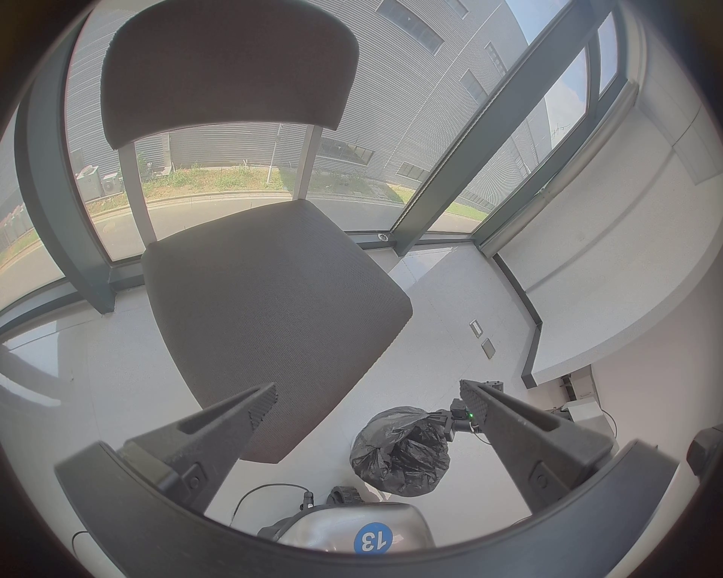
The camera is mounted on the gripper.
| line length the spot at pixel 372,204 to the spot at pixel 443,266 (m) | 0.81 |
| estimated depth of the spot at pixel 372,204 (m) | 0.94 |
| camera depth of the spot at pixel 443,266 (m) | 1.45 |
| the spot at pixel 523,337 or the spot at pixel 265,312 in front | spot at pixel 265,312 |
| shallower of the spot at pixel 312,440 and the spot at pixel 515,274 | spot at pixel 312,440 |
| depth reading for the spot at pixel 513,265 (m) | 2.02 |
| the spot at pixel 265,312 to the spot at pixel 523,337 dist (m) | 2.20 |
